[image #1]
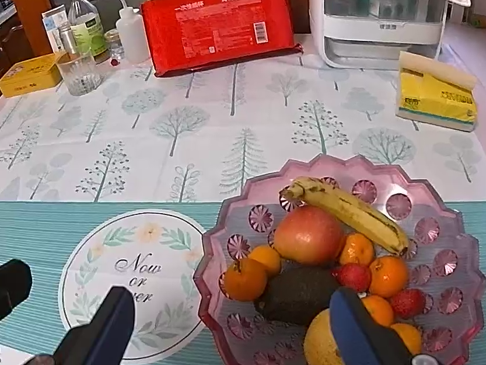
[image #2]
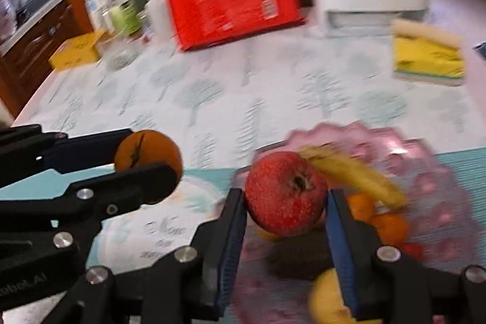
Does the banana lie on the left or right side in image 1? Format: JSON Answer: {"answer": "right"}
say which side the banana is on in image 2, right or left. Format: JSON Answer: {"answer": "right"}
